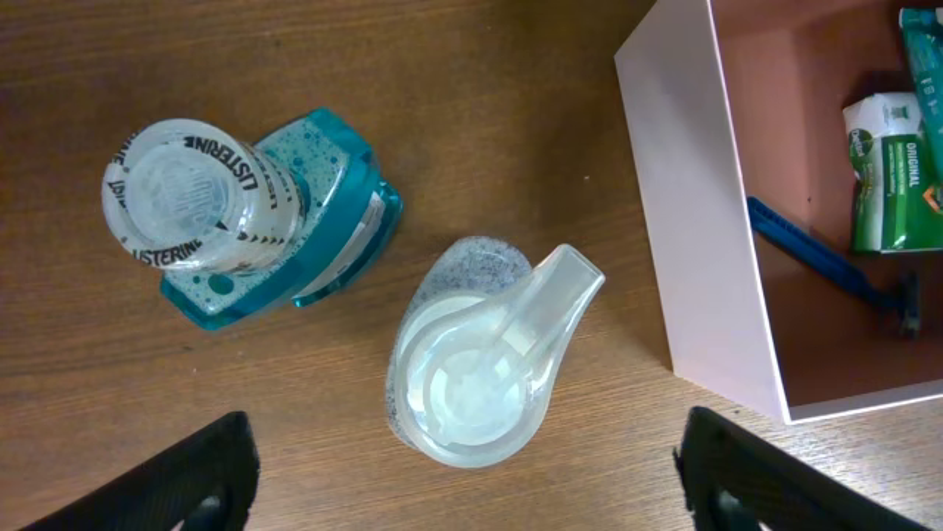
the green pack marked ORIGINAL at x=899, y=219 forward separation from the fingertips along the gripper's axis - 16.8 centimeters.
the green pack marked ORIGINAL at x=899, y=219 horizontal side vs hand - Right.
